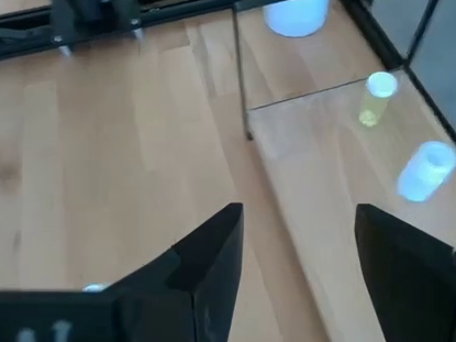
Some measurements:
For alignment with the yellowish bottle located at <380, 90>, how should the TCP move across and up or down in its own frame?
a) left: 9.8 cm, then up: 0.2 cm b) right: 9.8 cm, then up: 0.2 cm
b
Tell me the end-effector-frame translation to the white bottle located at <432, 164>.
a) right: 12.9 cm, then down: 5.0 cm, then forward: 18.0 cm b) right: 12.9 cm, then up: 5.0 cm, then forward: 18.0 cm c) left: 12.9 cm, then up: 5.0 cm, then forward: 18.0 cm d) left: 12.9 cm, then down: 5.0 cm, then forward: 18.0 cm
a
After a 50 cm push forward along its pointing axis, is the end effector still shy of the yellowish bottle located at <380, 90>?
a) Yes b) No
b
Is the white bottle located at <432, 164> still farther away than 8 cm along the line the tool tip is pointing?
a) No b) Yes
b
